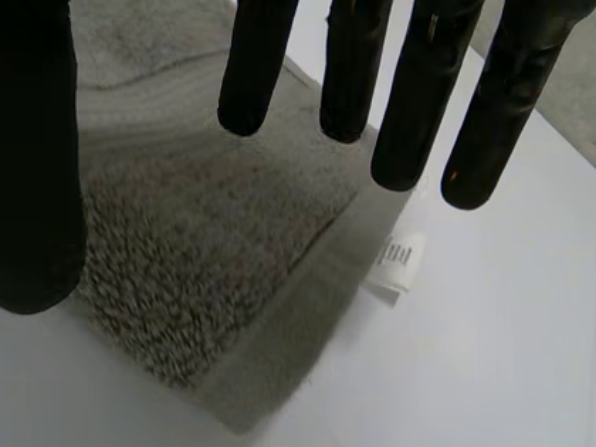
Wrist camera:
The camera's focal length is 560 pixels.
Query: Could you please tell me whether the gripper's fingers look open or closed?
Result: Open
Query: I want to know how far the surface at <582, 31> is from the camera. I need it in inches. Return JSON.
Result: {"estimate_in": 22.8}
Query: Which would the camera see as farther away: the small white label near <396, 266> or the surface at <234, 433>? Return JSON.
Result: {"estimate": "small white label near <396, 266>"}
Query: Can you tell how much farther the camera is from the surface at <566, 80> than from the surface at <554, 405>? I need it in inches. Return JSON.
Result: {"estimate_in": 13.6}
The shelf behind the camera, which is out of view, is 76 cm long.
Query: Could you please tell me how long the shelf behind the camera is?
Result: 76 cm
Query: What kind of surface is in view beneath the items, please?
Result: A smooth white surface
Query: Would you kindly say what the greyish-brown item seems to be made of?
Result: Soft, fuzzy terry fabric
